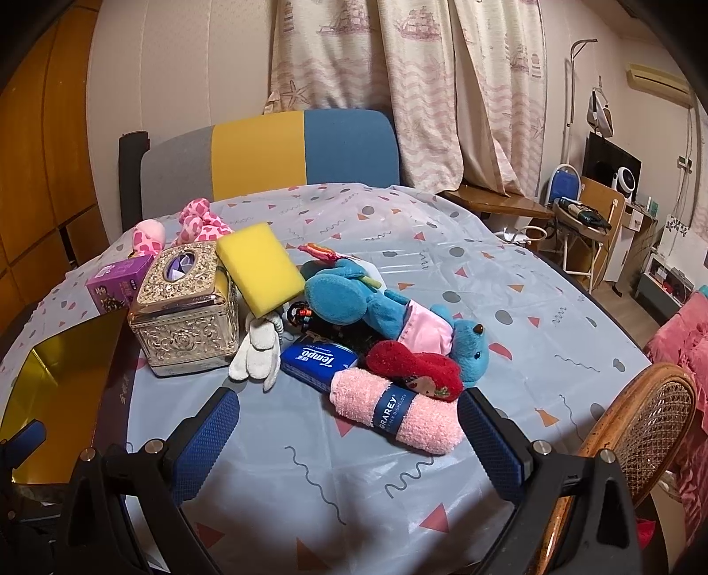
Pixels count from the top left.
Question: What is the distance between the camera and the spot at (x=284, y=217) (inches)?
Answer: 27.7

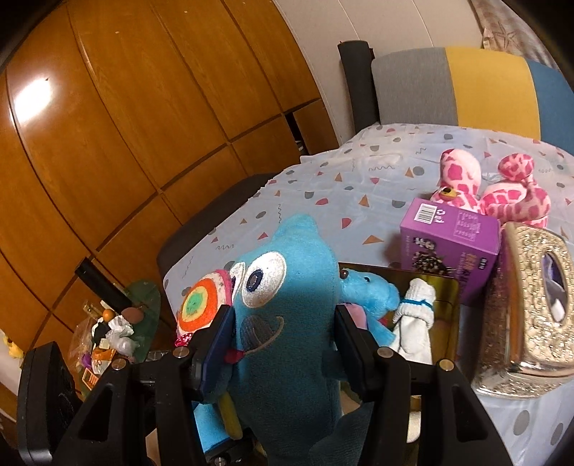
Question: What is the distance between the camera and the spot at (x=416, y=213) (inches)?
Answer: 8.4

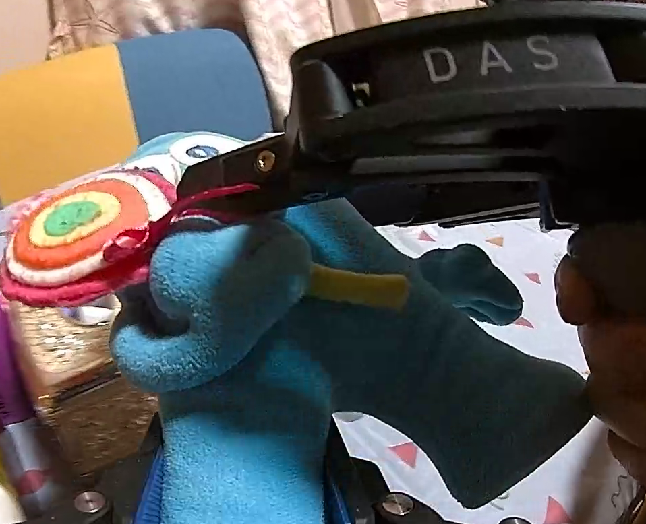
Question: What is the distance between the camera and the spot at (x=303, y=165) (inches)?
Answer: 3.3

